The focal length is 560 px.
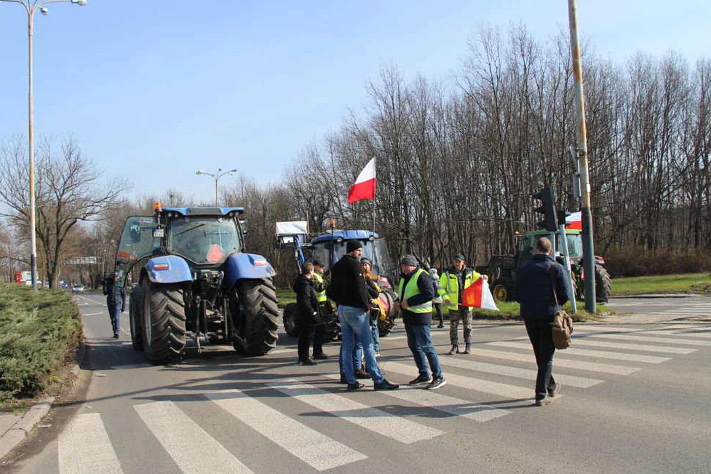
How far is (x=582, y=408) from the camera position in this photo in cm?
610

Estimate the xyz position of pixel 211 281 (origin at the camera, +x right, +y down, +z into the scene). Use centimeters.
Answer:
(-262, 81, 1014)

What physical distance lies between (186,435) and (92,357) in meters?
7.33

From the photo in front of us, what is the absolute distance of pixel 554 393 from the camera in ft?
21.6

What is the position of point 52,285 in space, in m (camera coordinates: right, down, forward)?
(-20.65, 3.27, 37.69)

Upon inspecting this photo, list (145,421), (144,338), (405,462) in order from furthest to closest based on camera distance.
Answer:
(144,338)
(145,421)
(405,462)

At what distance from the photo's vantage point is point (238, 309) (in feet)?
33.8

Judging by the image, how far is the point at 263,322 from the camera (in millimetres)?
9748

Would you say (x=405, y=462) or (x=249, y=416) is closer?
(x=405, y=462)

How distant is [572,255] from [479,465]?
16.7 m

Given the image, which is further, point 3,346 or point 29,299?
point 29,299

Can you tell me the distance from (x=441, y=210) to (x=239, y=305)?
26.7 meters

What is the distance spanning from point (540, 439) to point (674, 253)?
37.6 meters

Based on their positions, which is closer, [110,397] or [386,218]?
[110,397]

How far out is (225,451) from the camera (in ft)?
16.8

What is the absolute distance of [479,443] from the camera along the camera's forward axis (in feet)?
16.7

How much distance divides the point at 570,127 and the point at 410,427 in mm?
30636

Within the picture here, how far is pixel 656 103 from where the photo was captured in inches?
1741

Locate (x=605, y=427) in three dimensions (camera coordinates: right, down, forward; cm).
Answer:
(238, 182, 541)

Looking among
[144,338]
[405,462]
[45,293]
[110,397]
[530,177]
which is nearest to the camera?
[405,462]

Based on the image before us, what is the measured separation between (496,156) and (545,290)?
27.6 metres

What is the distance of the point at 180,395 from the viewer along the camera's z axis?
7489mm

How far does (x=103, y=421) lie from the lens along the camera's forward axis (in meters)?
6.35
